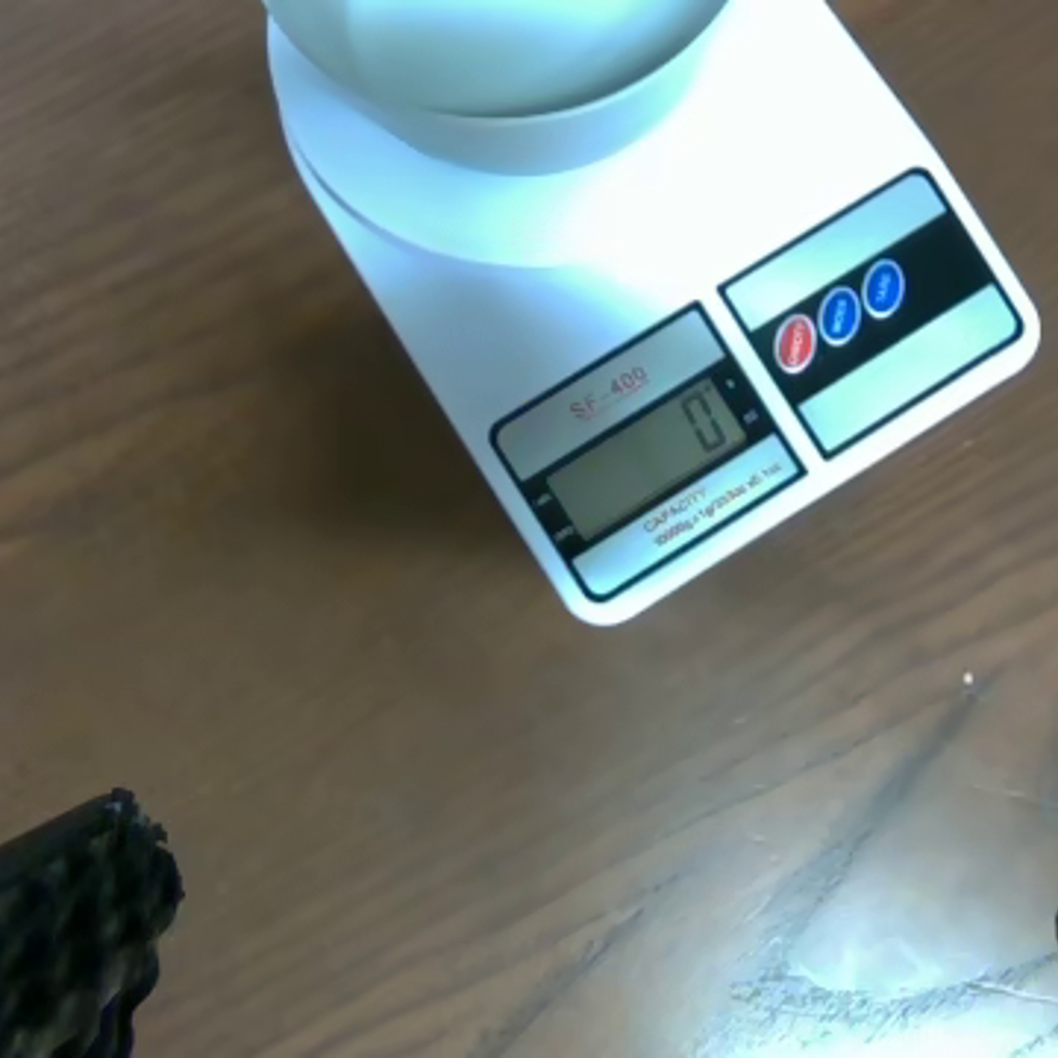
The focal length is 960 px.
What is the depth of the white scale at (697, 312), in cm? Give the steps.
True size ~ 15.0 cm
Edge pixels: (408, 349), (867, 62)
Apparent size = sqrt((867 - 408)**2 + (349 - 62)**2) = 541 px
Depth = focal length * true size / apparent size = 960 * 15.0 / 541 = 26.6 cm
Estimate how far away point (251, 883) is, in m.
0.258
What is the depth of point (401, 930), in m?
0.256
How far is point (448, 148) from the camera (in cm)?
22.7
